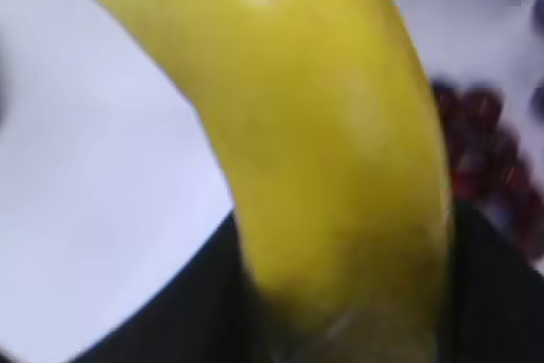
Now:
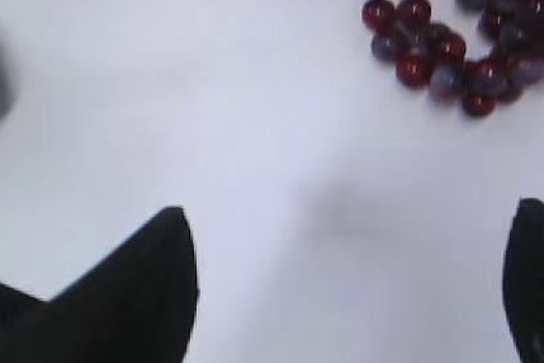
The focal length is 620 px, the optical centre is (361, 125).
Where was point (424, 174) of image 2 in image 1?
hidden
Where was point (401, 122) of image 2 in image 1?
hidden
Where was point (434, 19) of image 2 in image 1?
[503, 122]
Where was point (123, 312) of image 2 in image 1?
on the gripper
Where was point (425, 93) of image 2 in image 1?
hidden
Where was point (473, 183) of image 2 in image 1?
hidden
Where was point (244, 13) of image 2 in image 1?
hidden
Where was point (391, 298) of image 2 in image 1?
out of view
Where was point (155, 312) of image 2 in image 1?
on the gripper
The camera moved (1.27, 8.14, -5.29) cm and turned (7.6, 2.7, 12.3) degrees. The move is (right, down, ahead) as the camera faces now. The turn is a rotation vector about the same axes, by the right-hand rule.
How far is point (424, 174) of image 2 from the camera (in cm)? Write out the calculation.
Same point in image 1: hidden, so can't triangulate
Depth ≈ 33.7 cm
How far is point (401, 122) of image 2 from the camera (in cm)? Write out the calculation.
Same point in image 1: hidden, so can't triangulate
Depth ≈ 33.2 cm
